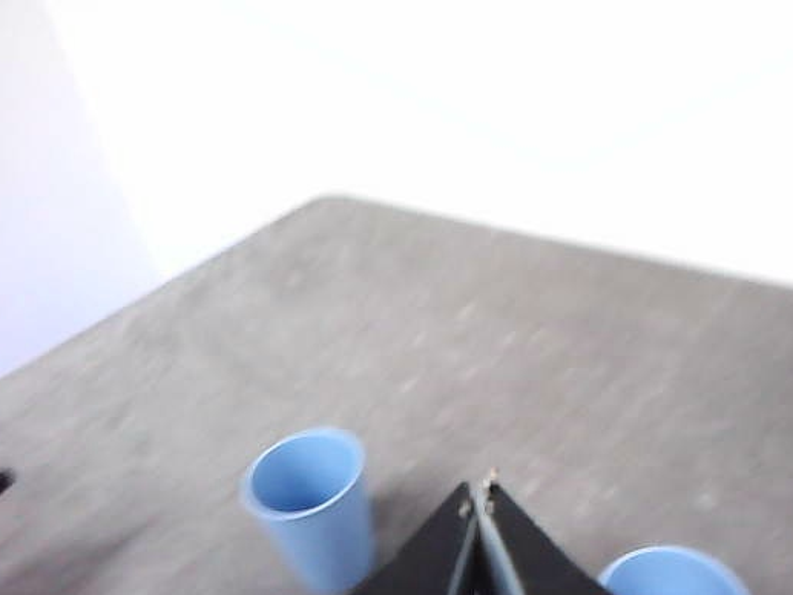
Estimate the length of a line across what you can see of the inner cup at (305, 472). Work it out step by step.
Physical size: about 7.9 cm
Edge pixels: (250, 489), (360, 456)
Size in the image = sqrt((360 - 250)^2 + (489 - 456)^2) = 115 px
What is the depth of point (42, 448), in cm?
71.3
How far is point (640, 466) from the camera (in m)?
0.597
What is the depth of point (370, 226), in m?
1.032
